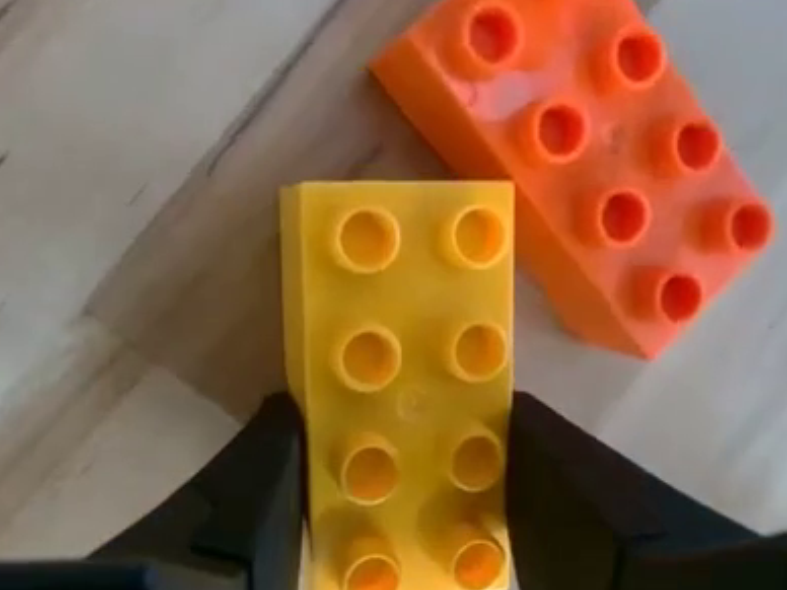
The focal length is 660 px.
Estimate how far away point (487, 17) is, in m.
0.082
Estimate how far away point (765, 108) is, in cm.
11.5
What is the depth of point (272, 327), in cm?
10.1
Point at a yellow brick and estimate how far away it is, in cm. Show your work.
Position in the image: (394, 248)
Endpoints: (299, 401), (510, 401)
Size in the image = 510 - 299 = 211 px
Real size: about 2.8 cm
Distance from the camera = focal length * real size / size in the image = 660 * 2.8 / 211 = 8.8 cm
